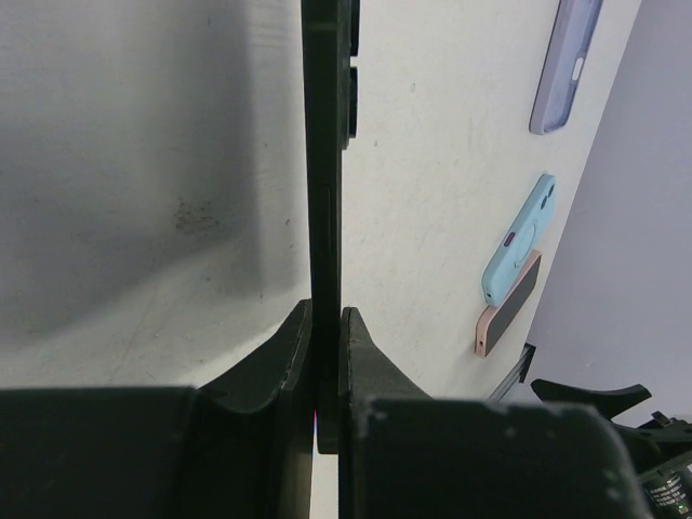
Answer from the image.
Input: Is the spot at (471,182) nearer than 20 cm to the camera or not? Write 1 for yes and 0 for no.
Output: 0
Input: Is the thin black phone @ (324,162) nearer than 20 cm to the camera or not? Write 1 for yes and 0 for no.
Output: 1
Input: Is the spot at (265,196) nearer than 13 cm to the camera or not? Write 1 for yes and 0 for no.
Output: 0
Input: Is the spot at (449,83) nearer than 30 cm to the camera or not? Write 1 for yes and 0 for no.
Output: 1
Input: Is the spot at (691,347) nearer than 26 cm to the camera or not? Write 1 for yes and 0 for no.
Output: 0
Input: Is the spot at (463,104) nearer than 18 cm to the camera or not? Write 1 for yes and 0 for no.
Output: 0
